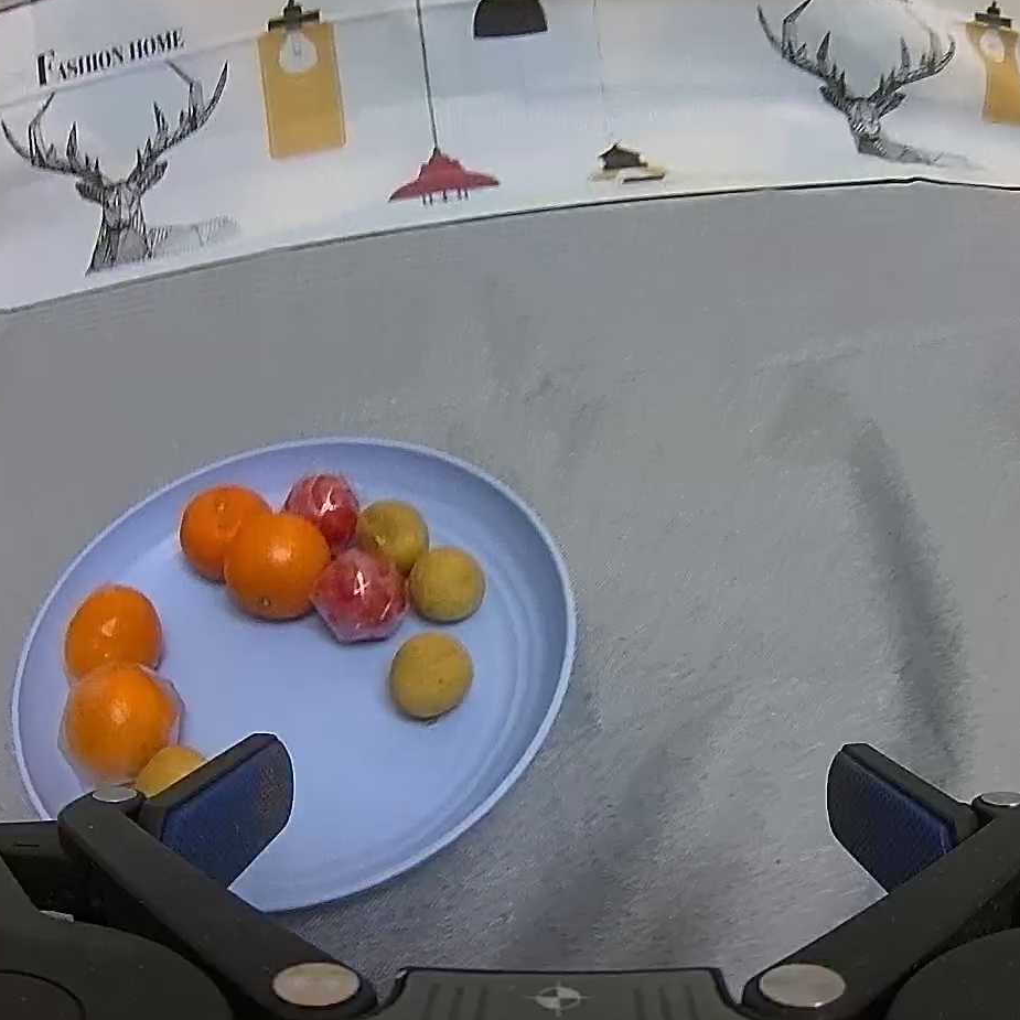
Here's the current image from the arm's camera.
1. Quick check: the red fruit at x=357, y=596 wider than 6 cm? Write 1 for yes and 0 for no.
0
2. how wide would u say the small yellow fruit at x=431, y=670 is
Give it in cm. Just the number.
2.6
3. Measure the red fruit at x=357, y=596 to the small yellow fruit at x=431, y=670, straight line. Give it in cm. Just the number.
3.8
